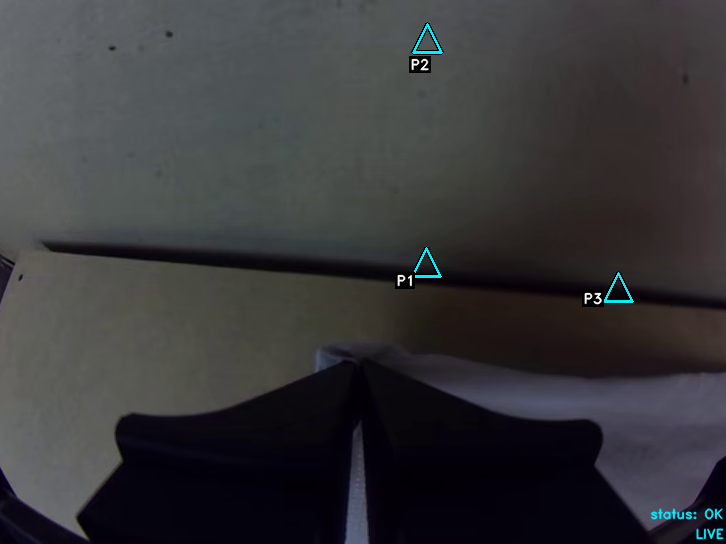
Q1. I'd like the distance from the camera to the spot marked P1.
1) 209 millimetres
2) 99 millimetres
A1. 1

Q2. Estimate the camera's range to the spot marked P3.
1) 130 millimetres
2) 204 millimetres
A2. 2

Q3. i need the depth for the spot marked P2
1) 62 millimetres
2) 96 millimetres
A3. 2

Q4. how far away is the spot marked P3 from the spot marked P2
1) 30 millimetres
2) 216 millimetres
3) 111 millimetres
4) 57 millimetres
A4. 2

